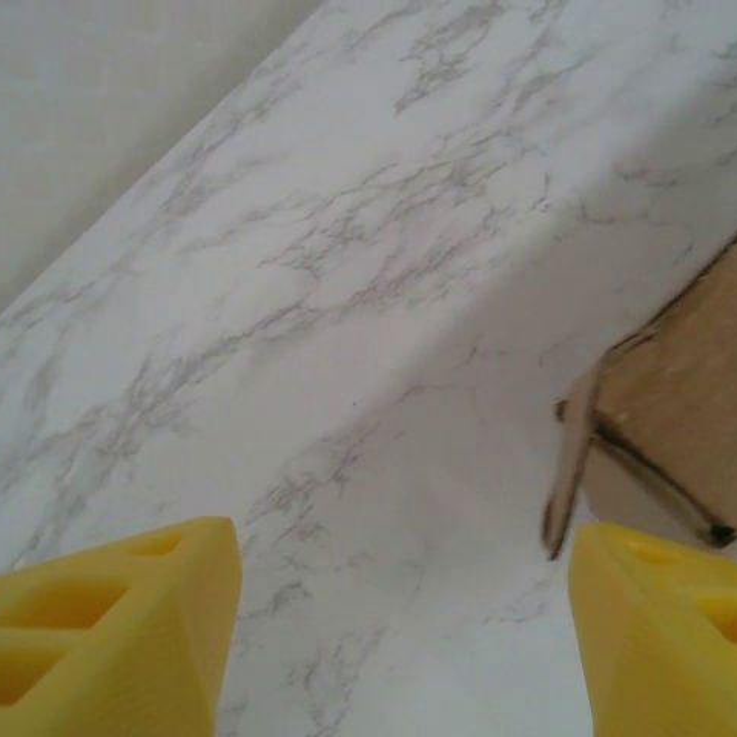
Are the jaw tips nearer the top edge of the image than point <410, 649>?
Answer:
Yes.
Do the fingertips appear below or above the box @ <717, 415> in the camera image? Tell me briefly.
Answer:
In the camera image, the fingertips are below the box @ <717, 415>.
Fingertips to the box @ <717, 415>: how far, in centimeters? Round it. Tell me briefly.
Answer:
Straight-line range from the fingertips to the box @ <717, 415>: 9 centimeters.
